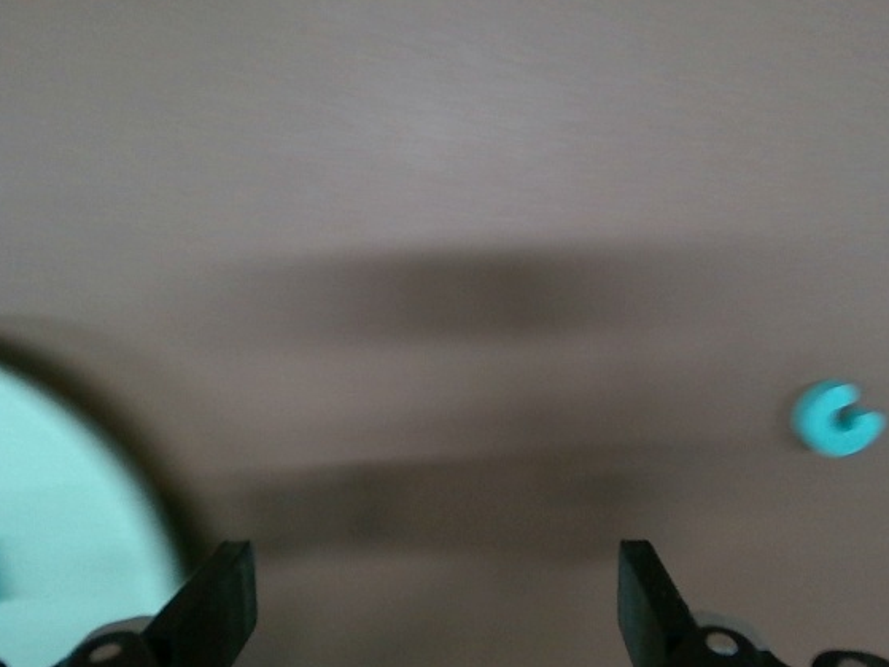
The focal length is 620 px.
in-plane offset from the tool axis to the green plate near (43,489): 13.6 centimeters to the left, then 0.2 centimeters up.
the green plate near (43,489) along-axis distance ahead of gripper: 4.2 centimeters.
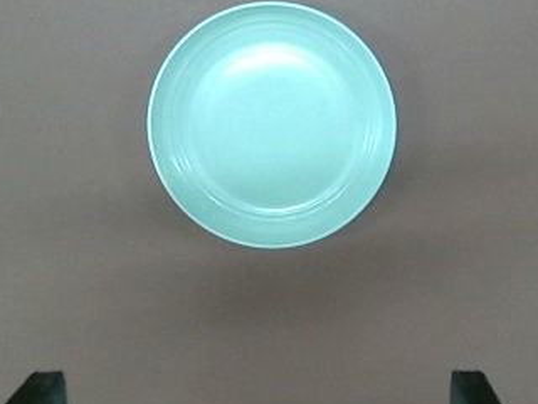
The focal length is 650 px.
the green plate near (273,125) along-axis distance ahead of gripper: 37.5 centimeters.
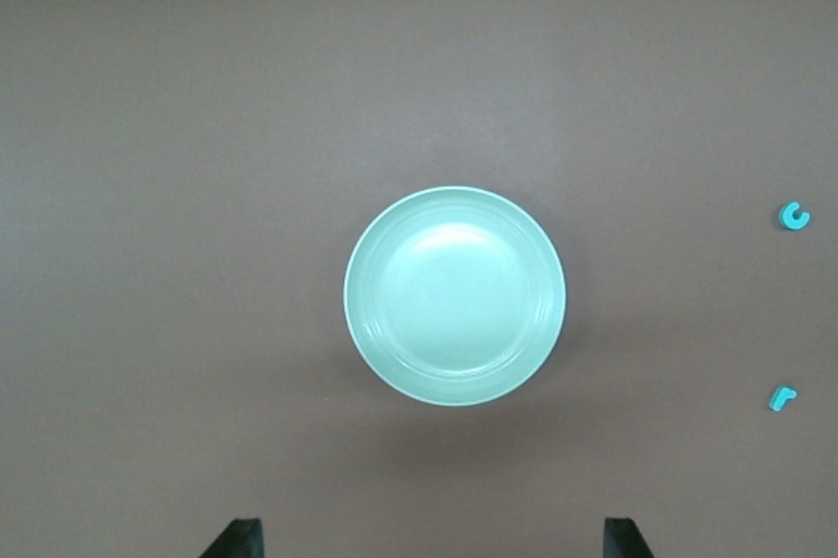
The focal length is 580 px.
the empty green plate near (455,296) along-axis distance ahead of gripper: 37.3 centimeters.
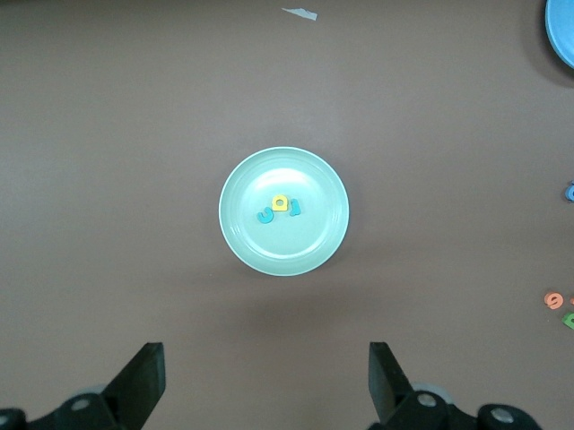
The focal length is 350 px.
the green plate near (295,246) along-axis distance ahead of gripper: 38.5 centimeters.
